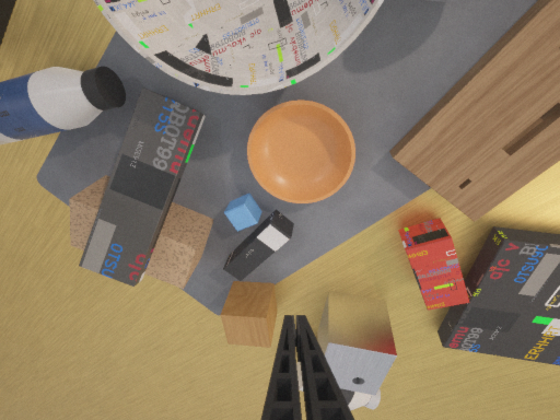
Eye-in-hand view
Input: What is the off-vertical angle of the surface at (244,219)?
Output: 89°
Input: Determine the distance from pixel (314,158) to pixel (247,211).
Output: 7.7 centimeters
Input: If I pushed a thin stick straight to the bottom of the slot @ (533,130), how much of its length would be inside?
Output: 0.9 centimeters
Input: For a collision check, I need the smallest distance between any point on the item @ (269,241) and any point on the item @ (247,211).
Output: 0.8 centimeters
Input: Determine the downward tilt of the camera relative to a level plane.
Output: 57°
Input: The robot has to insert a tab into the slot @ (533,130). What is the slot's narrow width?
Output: 1.0 centimeters
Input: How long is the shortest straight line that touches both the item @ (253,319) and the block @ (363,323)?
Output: 5.5 centimeters
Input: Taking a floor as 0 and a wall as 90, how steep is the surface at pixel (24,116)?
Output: 12°
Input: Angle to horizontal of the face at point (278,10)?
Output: 43°
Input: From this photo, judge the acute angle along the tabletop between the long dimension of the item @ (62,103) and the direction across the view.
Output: 13°
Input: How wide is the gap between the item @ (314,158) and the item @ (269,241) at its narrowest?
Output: 2.4 centimeters
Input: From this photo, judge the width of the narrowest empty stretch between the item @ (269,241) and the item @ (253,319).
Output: 2.5 centimeters
